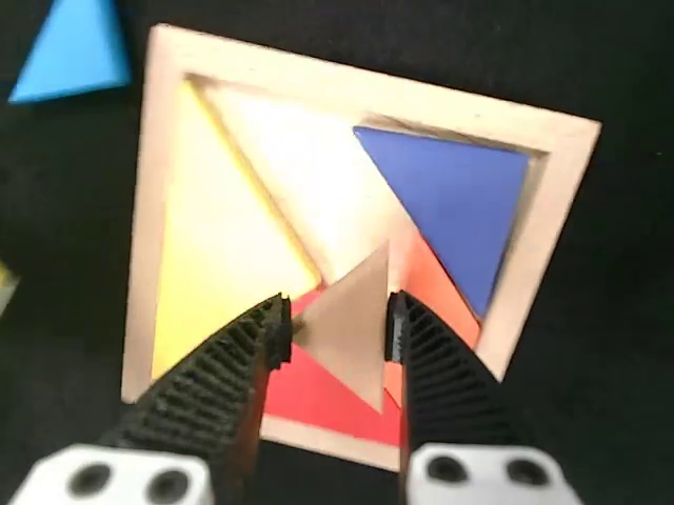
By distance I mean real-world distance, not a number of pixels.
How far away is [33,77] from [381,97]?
0.10m

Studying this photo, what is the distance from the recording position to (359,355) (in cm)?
11.7

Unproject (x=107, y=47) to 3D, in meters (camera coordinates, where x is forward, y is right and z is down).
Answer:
(0.136, -0.063, -0.056)

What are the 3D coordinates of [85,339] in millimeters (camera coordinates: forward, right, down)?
(170, -87, 33)

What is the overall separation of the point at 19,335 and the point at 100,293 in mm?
38

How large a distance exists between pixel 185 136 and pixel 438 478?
112 millimetres

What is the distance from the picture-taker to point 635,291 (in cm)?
14.5

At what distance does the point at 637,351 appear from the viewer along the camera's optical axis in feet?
0.49

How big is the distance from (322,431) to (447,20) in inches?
5.32

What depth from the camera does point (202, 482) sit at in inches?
2.85

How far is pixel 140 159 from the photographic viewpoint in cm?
14.5

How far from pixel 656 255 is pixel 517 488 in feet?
0.34

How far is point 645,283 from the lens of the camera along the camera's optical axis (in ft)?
0.47

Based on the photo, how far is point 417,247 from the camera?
14.5 centimetres

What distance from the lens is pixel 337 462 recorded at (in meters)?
0.17

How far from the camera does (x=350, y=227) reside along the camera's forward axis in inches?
5.78

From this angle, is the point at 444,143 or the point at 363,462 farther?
the point at 363,462

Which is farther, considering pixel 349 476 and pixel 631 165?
pixel 349 476

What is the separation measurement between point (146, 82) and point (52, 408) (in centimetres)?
12.8

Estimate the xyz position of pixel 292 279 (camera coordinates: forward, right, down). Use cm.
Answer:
(15.1, -1.2, 1.1)
